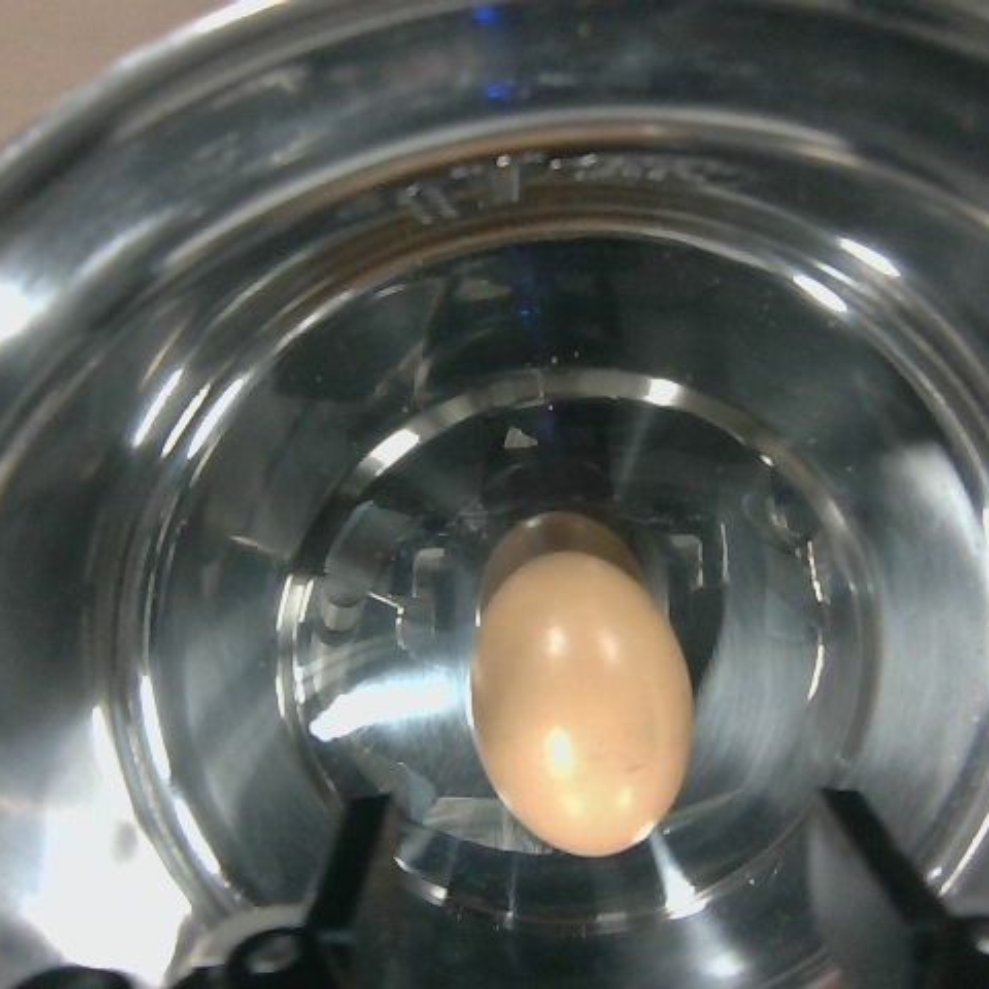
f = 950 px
wrist-cam gripper alignment to the egg @ x=577, y=664 (centimetres) = left by 0, up by 3
